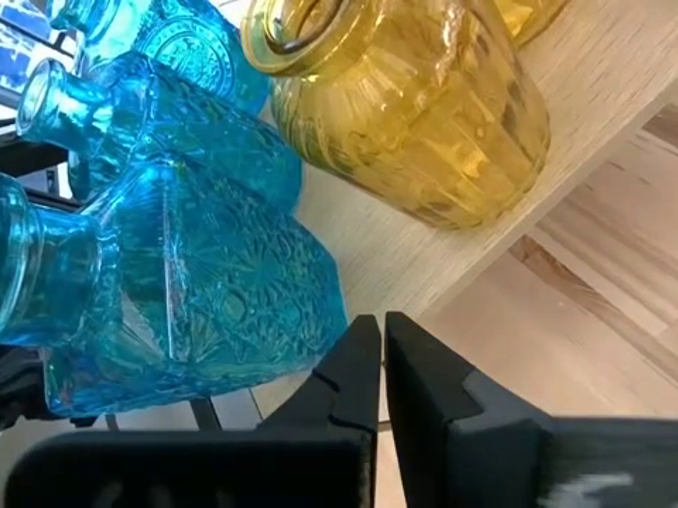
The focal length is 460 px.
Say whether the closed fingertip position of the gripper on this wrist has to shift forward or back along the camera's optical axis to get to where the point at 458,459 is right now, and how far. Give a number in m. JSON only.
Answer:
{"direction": "back", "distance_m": 0.053}

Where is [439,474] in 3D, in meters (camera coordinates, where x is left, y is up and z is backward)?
(-0.014, -0.031, -0.064)

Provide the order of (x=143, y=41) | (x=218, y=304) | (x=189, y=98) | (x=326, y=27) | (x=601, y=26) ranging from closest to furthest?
(x=326, y=27)
(x=218, y=304)
(x=601, y=26)
(x=189, y=98)
(x=143, y=41)

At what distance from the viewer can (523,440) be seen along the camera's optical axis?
4.1cm

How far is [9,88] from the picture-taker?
8.820ft

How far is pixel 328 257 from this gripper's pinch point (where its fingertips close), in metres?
0.085

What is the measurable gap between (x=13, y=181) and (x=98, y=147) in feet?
0.192

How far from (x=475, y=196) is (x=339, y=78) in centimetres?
6.1

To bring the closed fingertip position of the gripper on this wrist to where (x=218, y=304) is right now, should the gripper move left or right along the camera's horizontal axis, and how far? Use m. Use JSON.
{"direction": "left", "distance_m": 0.043}

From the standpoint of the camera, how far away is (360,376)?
0.239 ft

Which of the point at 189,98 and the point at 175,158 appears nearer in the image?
the point at 175,158

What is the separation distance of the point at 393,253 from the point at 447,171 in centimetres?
6.2

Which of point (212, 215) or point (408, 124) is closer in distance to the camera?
point (408, 124)

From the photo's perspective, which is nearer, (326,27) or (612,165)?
(326,27)

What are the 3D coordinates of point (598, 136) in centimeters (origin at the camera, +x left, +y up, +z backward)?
(-8.3, 3.8, -14.8)

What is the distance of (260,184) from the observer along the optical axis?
0.680 feet

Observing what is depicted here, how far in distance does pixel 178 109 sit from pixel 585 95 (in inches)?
5.67

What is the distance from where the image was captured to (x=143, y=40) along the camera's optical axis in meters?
0.200

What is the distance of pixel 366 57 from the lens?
10.3cm

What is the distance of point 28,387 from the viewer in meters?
0.491

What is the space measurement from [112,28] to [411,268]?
16.5 centimetres

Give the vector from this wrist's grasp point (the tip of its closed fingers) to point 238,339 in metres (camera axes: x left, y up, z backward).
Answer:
(0.038, -0.005, -0.020)

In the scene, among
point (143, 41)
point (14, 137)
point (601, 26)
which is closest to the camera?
point (601, 26)

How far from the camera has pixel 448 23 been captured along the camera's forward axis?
0.106 metres

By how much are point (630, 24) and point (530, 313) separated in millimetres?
182

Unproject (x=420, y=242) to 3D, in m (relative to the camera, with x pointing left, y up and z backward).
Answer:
(-0.032, 0.005, -0.180)

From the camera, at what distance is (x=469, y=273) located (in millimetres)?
168
